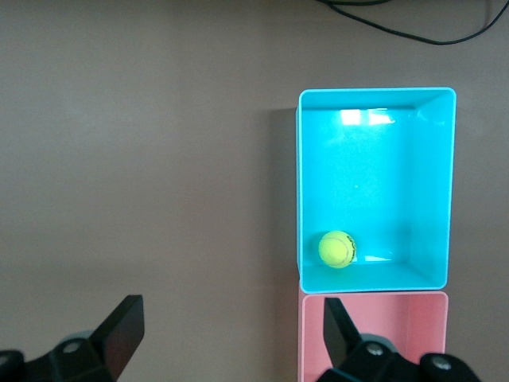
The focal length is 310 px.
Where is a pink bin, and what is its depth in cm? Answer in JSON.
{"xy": [382, 306], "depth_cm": 60.4}
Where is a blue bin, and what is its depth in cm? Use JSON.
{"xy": [373, 95], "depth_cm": 49.7}
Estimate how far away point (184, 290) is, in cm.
59.2
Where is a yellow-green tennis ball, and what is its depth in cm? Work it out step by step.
Position in the image: (336, 248)
Edges: (318, 249), (355, 249)
Size in pixels = 355 - 318 = 37 px
Actual size ~ 6.5 cm
Depth = focal length * actual size / size in pixels = 310 * 6.5 / 37 = 54.5 cm
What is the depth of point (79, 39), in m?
0.54
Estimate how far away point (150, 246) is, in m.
0.58
